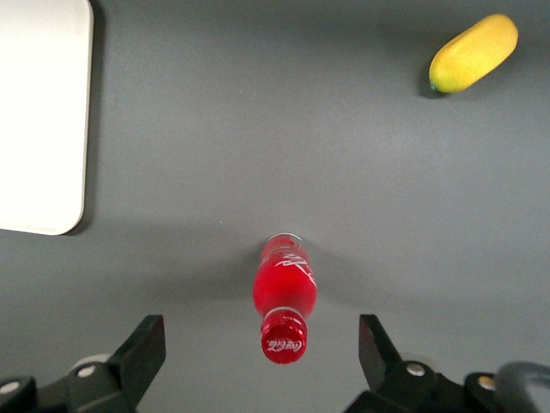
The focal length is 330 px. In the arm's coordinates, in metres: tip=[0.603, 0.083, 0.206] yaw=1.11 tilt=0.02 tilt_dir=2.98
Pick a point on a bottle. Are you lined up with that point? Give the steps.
Bottle: pixel (285, 287)
Spot straight below the gripper: (267, 265)
Gap right in the image ~ 0.013 m
Gap up in the image ~ -0.008 m
Image right, in the arm's axes = (cos(yaw), sin(yaw)) = (cos(1.11), sin(1.11)) = (0.445, 0.896)
Image up, in the arm's axes = (-sin(yaw), cos(yaw)) = (-0.896, 0.445)
Move = gap right * image right + gap up * image up = 0.013 * (0.445, 0.896) + (-0.008) * (-0.896, 0.445) = (0.013, 0.008) m
New position = tip + move = (0.603, 0.083) + (0.013, 0.008) = (0.616, 0.091) m
Length of the move = sqrt(0.013**2 + 0.008**2) = 0.015 m
Lined up (within 0.02 m)? 0.015 < 0.02, so yes
